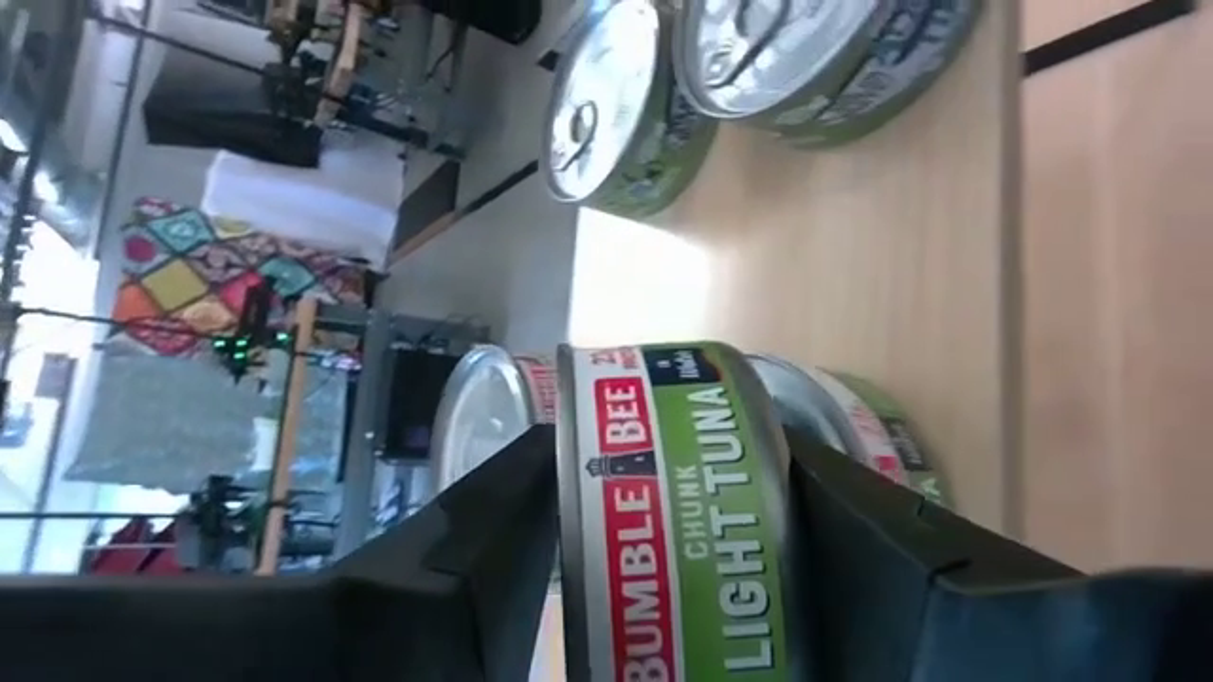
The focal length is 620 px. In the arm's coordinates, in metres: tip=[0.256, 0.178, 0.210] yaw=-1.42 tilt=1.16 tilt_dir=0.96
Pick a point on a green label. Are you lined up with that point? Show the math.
Green label: pixel (675, 512)
Spot straight below the gripper: (1170, 503)
Gap right in the image ≈ 0.025 m, after correcting for the viewing angle (in raw pixels, the point is left of the landing spot)
Gap up in the image ≈ -0.012 m
Image right, in the arm's axes = (cos(yaw), sin(yaw)) = (cos(-1.42), sin(-1.42)) = (0.150, -0.989)
Image up, in the arm's axes = (-sin(yaw), cos(yaw)) = (0.989, 0.150)
Move = gap right * image right + gap up * image up = 0.025 * (0.150, -0.989) + (-0.012) * (0.989, 0.150) = (-0.008, -0.027) m
New position = tip + move = (0.256, 0.178) + (-0.008, -0.027) = (0.248, 0.151) m
Length of the move = sqrt((-0.008)^2 + (-0.027)^2) = 0.028 m
Lined up (within 0.02 m)? 0.028 >= 0.02, so no
